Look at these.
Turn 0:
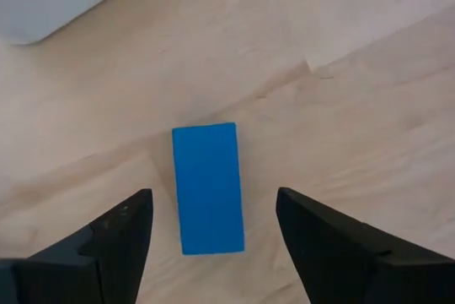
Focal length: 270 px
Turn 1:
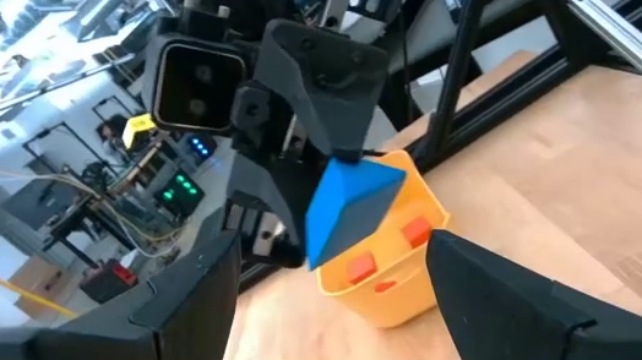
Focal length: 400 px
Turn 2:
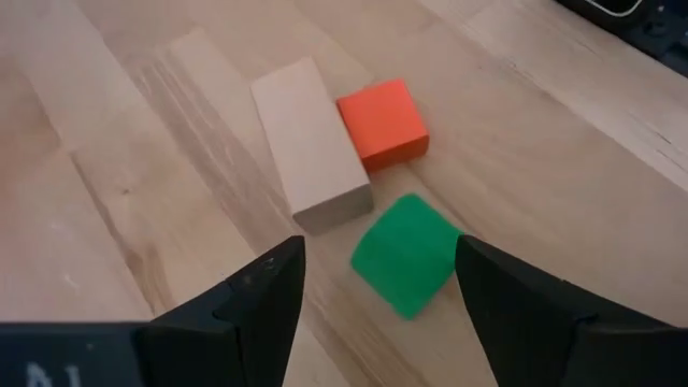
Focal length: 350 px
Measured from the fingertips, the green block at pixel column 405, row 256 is 0.009 m away.
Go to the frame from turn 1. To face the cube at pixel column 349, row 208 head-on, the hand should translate 0.006 m right and 0.007 m up.
